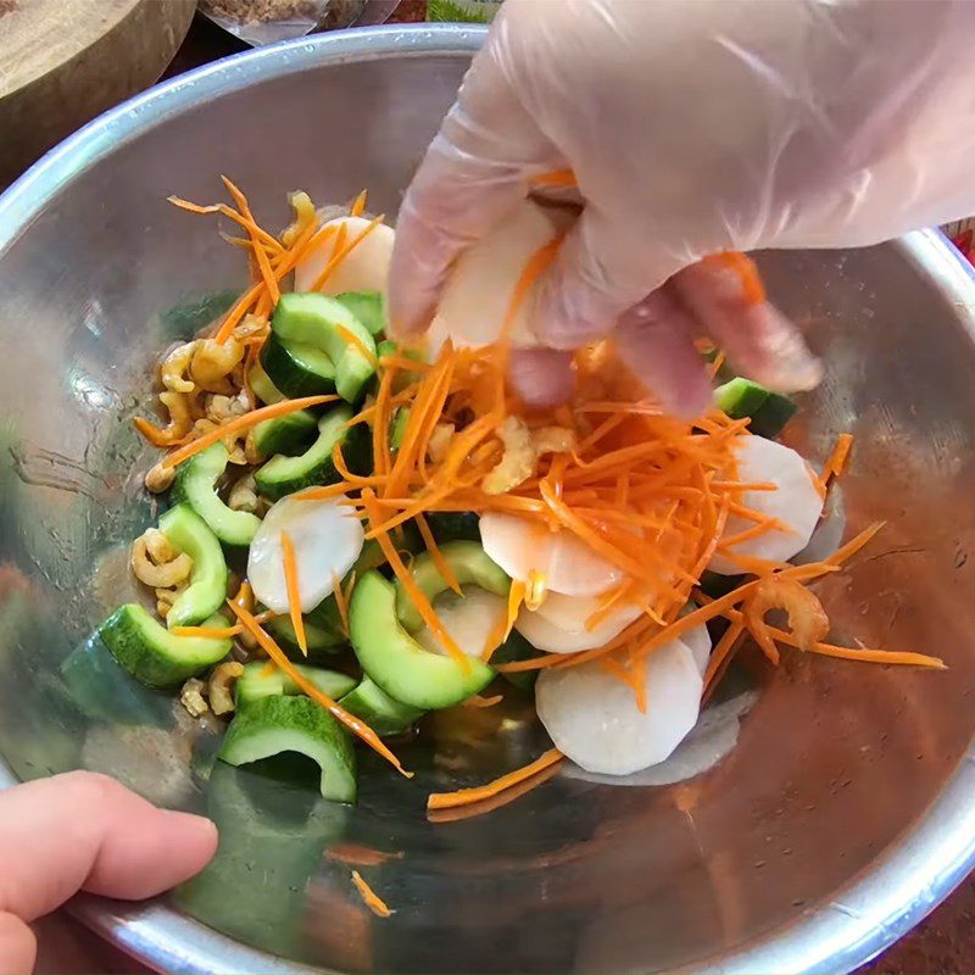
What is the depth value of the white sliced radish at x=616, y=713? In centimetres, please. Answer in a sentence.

The range from the camera to the white sliced radish at x=616, y=713 is 41.8 cm.

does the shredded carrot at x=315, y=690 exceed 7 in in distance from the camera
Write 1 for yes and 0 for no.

1

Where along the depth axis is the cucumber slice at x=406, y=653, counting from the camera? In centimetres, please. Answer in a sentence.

Measured from the camera, the cucumber slice at x=406, y=653 is 40.8 cm away.

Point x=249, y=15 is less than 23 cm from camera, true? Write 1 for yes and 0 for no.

0

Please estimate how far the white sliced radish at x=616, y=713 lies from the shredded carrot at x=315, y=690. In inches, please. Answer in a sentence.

Going straight from the white sliced radish at x=616, y=713 to the shredded carrot at x=315, y=690 covers 3.1 in.

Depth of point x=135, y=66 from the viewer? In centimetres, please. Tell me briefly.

The range from the camera to point x=135, y=66 is 51.3 cm.

